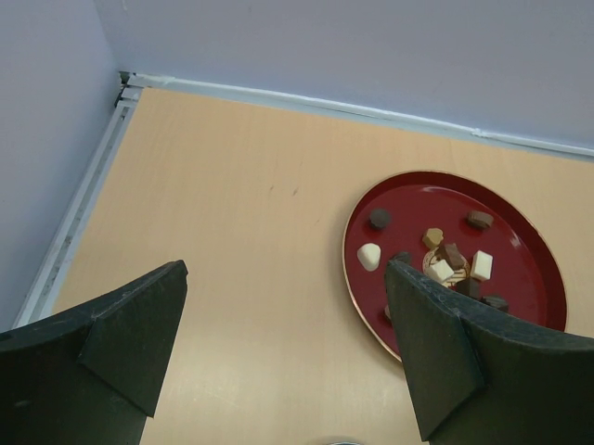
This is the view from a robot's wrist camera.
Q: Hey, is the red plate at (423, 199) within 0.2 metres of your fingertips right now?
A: Nope
